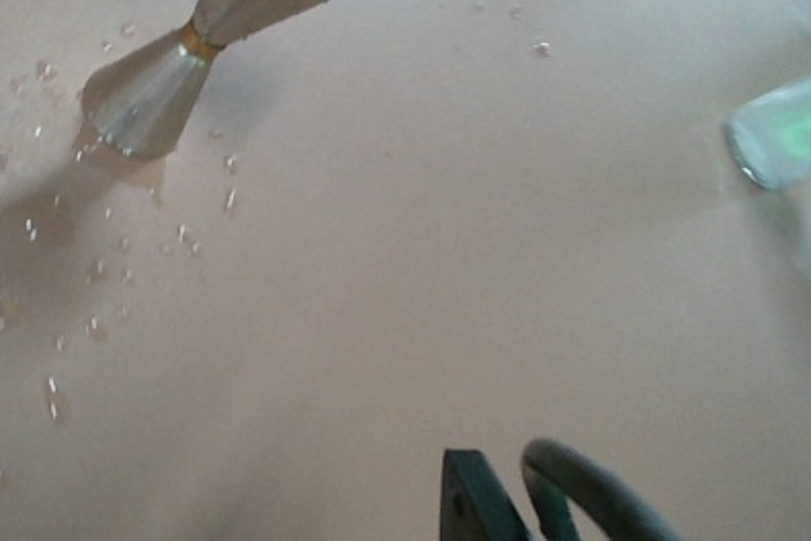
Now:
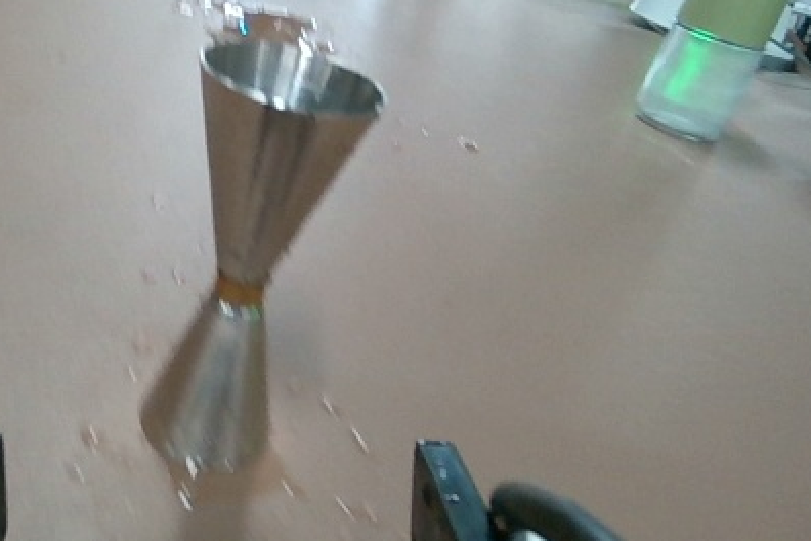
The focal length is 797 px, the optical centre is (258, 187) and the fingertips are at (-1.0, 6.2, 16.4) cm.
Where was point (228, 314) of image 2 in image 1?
[181, 54]
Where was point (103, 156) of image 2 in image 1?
out of view
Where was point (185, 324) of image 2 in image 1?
[155, 39]
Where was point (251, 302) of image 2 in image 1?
[202, 56]
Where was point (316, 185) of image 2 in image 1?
[282, 9]
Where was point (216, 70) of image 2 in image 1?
out of view
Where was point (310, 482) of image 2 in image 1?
[171, 200]
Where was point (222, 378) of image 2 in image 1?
[153, 93]
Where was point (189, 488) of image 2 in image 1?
[88, 147]
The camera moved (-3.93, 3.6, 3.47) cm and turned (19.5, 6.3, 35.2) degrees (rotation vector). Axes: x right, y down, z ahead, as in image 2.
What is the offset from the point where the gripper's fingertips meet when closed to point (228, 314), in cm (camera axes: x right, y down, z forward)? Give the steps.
Same point in image 1: (181, 54)
Lens distortion: small
With the camera's turn undone = (181, 54) rotated by (-19.5, -6.3, -35.2) degrees = (112, 410)
Disparity in x = 112 - 228 = -116 px
Pixels from centre = 112 - 258 = -146 px
Depth = (focal length * move right - pixels from centre * move ahead) / disparity = (797 * (-3.93) - (-146) * 3.47) / (-116) = (-3132.21 - (-506.62)) / (-116) = -2625.59 / (-116) = 22.6 cm
Right of the camera = (x - centre x) * depth / focal length = (228 - 258) * 22.6 / 797 = -0.9 cm
Down from the camera = (y - centre y) * depth / focal length = (314 - 187) * 22.6 / 797 = 3.6 cm
Offset = (right, down, depth) - fingertips = (-0.9, 3.6, 22.6) - (-1.0, 6.2, 16.4) = (0.1, -2.6, 6.2) cm
Would the fingertips close on that exact spot? no
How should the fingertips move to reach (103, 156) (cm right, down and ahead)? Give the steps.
Same point in image 1: out of view, so can't triangulate
Depth by eye: about 39.2 cm
Right of the camera = (x - centre x) * depth / focal length = (103 - 258) * 39.2 / 797 = -7.6 cm
Down from the camera = (y - centre y) * depth / focal length = (156 - 187) * 39.2 / 797 = -1.5 cm
Offset = (right, down, depth) - fingertips = (-7.6, -1.5, 39.2) - (-1.0, 6.2, 16.4) = (-6.6, -7.7, 22.8) cm
Would the fingertips close on that exact spot? no
